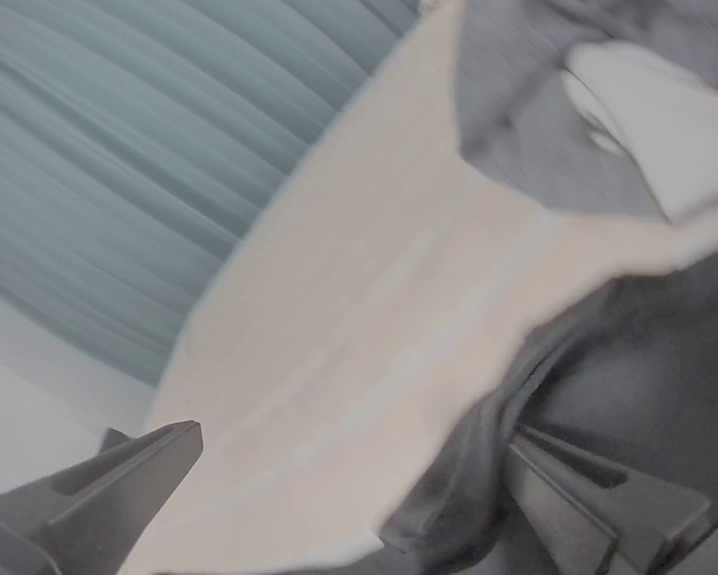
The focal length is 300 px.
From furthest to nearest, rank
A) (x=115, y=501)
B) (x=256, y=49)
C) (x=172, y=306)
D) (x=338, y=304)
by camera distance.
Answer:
(x=172, y=306)
(x=256, y=49)
(x=338, y=304)
(x=115, y=501)

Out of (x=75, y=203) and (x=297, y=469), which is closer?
(x=297, y=469)

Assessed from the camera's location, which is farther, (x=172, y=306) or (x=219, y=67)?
(x=172, y=306)

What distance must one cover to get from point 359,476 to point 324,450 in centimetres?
4.1

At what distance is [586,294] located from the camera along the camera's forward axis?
11.8 cm

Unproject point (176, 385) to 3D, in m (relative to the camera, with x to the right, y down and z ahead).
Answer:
(-0.515, 0.285, 0.729)

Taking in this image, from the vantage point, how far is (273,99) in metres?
1.066

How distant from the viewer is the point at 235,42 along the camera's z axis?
0.892m

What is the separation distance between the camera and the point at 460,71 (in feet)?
0.532

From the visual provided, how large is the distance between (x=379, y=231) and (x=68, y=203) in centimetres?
180.8

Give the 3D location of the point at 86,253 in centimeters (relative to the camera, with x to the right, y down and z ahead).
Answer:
(-157.7, -18.4, 128.8)

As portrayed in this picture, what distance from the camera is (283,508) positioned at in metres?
0.184

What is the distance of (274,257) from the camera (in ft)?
1.832

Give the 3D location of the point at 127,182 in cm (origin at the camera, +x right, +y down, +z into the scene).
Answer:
(-112.3, -50.9, 112.8)

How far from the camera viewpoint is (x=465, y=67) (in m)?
0.156

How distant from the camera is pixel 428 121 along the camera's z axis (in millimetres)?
323

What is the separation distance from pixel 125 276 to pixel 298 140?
1289mm

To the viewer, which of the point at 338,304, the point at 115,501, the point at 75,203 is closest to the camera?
the point at 115,501

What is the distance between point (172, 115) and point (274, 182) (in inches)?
21.94

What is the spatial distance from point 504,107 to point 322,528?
0.902ft

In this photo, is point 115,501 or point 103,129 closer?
point 115,501

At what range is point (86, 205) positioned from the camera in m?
1.139

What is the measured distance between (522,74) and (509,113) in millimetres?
25
